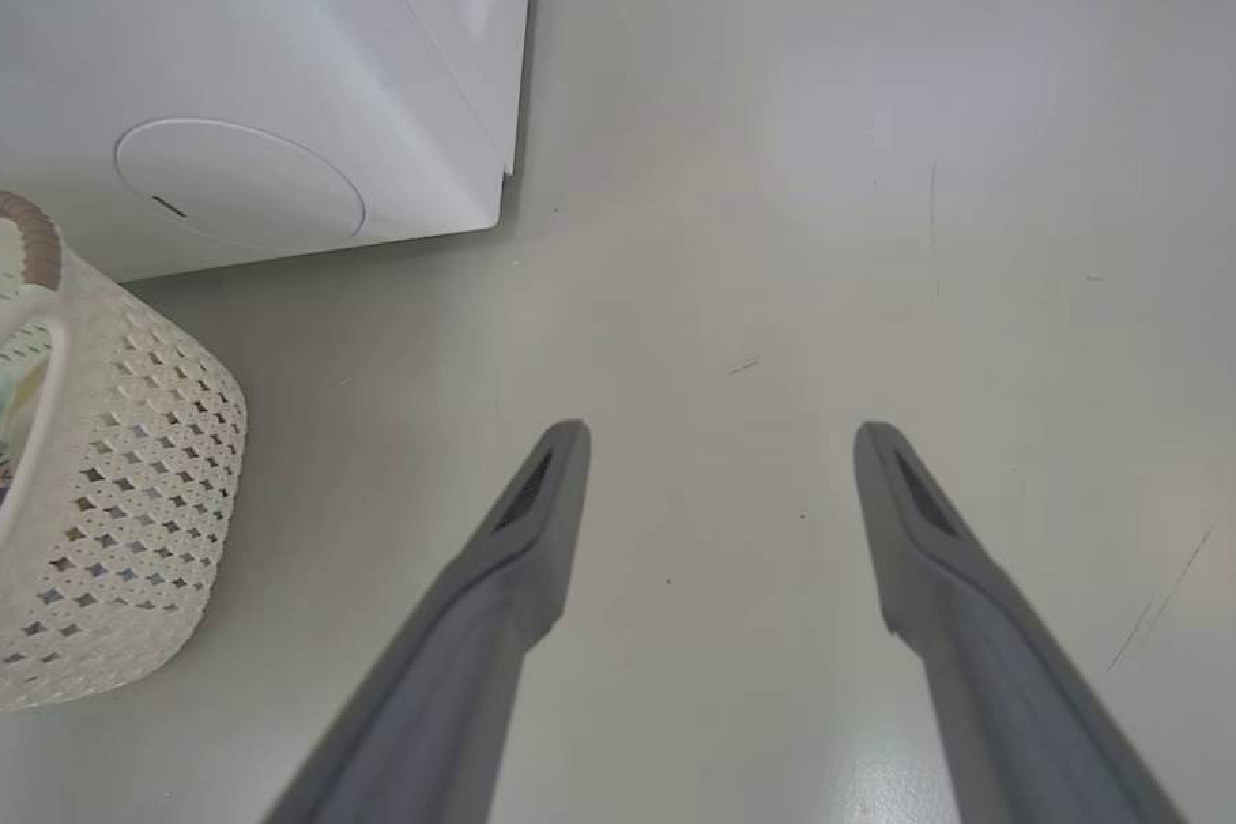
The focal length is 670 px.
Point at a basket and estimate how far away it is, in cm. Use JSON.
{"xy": [42, 614], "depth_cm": 23.7}
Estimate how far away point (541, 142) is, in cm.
40.8
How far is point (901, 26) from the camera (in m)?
0.39
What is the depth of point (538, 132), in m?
0.41
